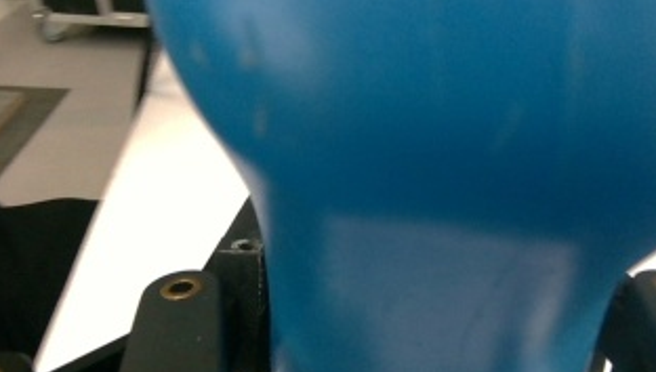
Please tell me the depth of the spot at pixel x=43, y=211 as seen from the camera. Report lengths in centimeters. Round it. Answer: The depth is 43 centimeters.
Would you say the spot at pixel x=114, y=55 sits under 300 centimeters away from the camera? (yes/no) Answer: Yes.
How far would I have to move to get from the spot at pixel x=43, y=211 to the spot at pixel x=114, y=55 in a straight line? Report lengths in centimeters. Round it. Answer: Looks like 160 centimeters.
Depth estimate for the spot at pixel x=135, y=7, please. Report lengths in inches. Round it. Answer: Depth: 73 inches.
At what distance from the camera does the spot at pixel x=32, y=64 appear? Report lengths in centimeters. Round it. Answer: Maybe 173 centimeters.
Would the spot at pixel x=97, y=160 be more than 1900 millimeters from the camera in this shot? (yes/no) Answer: No.
